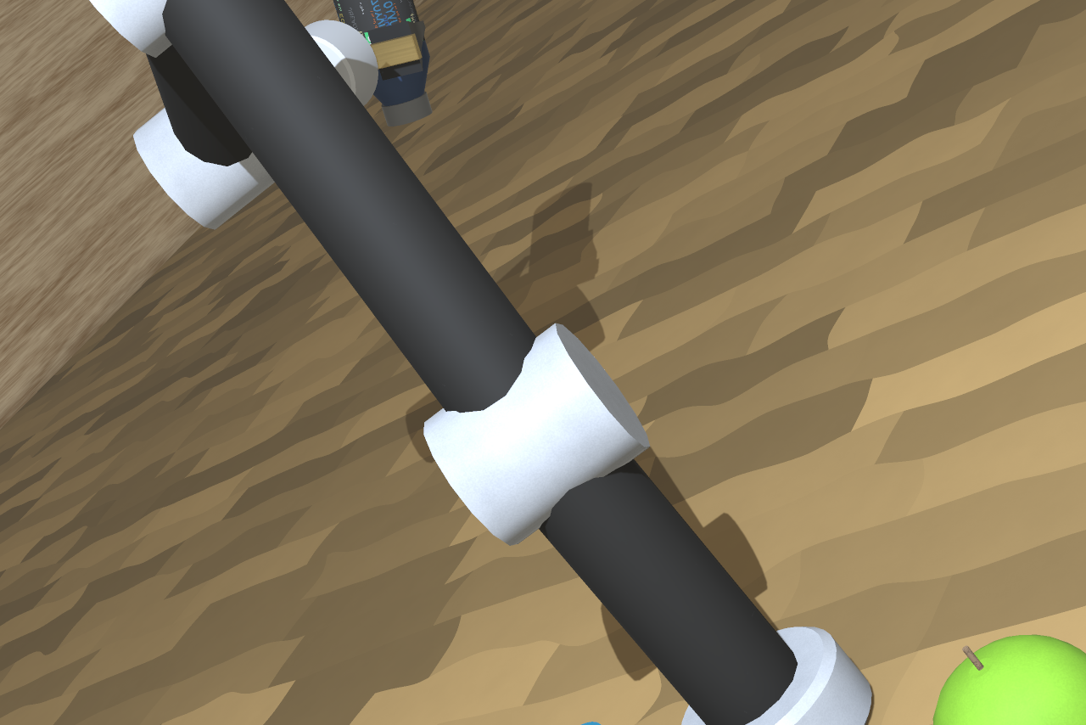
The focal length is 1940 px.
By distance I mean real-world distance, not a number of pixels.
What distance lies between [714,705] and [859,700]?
63mm

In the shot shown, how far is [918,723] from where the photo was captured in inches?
32.20

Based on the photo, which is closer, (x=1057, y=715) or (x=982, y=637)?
(x=1057, y=715)

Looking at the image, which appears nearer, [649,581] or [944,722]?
[944,722]

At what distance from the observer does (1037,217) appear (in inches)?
45.86

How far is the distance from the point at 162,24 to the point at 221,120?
0.405ft

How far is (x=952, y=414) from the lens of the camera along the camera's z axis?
102.9 centimetres

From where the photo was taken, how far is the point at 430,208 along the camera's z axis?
0.808 m

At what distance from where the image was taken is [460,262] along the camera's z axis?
802 mm

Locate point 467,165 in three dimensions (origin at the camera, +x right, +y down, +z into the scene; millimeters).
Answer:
(-99, -261, 2561)

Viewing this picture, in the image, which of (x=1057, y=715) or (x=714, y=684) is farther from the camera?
(x=714, y=684)

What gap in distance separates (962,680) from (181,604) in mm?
1160

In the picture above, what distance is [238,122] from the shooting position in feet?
2.657

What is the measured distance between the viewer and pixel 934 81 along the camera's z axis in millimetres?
1512

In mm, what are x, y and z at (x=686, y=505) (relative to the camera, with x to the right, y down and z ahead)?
(87, 86, 1168)

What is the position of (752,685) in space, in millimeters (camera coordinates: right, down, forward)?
(90, 139, 832)

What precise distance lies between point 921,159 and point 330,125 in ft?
2.268

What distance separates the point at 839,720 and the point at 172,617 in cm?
101.8

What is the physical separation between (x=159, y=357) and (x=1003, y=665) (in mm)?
2424

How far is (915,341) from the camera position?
44.76 inches

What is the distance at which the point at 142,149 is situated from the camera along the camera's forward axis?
984 millimetres
